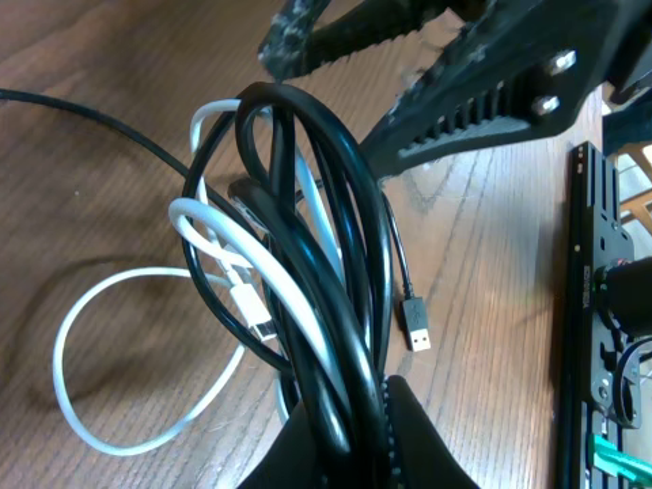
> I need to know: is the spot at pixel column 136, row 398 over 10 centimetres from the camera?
yep
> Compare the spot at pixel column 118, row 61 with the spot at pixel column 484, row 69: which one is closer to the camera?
the spot at pixel column 484, row 69
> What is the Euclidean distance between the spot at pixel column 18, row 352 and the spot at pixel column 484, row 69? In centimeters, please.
19.8 centimetres
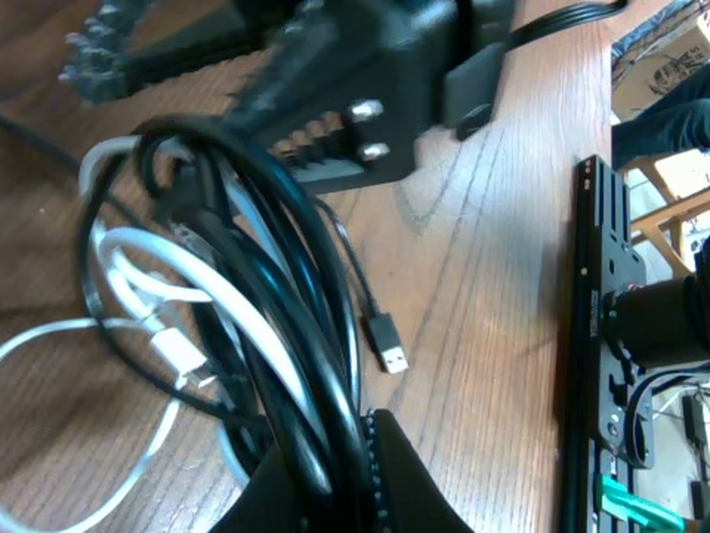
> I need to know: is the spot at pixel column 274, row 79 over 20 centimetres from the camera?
nope
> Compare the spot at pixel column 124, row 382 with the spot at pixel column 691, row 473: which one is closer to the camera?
the spot at pixel column 124, row 382
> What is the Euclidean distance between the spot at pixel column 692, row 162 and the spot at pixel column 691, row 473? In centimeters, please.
141.1 centimetres
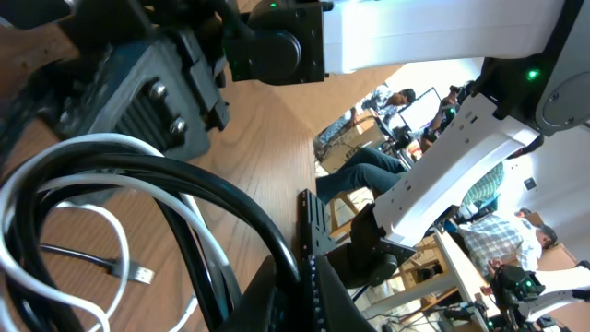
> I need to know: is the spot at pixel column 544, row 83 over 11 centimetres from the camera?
yep
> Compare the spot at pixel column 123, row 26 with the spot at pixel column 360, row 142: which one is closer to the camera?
the spot at pixel column 123, row 26
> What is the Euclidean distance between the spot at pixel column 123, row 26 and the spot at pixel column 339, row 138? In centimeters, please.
286.2 centimetres
